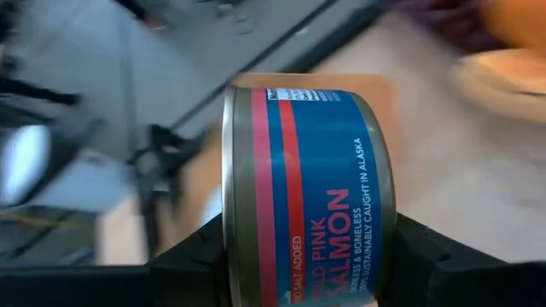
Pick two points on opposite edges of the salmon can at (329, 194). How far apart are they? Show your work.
Real size: about 4.4 cm
Edge pixels: (223, 194), (393, 194)
Size in the image = 393 - 223 = 170 px
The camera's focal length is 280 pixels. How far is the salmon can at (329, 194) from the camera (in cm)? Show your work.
Depth = focal length * real size / size in the image = 280 * 4.4 / 170 = 7.2 cm
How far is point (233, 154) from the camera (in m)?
0.070
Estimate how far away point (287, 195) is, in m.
0.066
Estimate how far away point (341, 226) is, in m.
0.068
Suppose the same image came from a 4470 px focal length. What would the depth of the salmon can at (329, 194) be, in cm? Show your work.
Depth = focal length * real size / size in the image = 4470 * 4.4 / 170 = 115.7 cm
